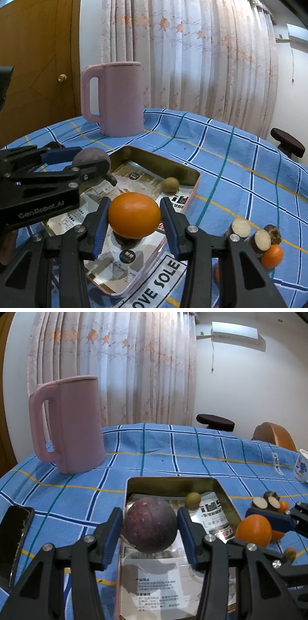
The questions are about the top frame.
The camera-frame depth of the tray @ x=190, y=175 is 8.5 inches.
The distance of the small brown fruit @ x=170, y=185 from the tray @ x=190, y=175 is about 1.4 inches.
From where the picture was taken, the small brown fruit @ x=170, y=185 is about 8.6 inches away.
